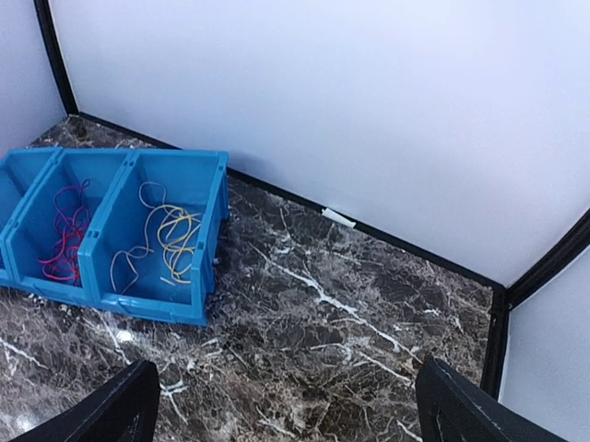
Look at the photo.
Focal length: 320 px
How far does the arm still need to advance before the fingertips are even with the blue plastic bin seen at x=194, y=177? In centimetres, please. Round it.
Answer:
41
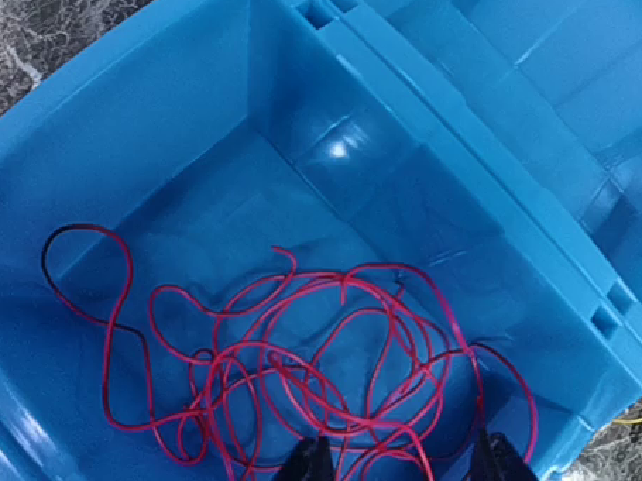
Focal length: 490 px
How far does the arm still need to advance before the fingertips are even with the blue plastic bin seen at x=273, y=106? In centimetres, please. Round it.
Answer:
14
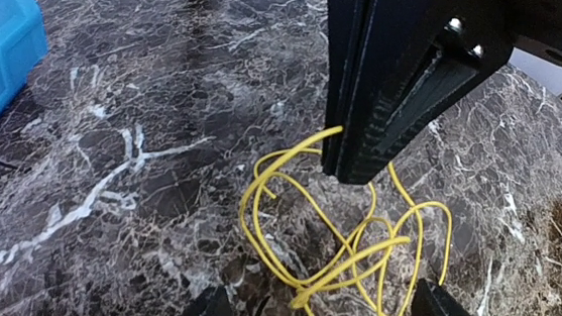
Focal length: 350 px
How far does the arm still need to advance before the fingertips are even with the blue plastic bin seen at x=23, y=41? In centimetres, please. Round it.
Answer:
9
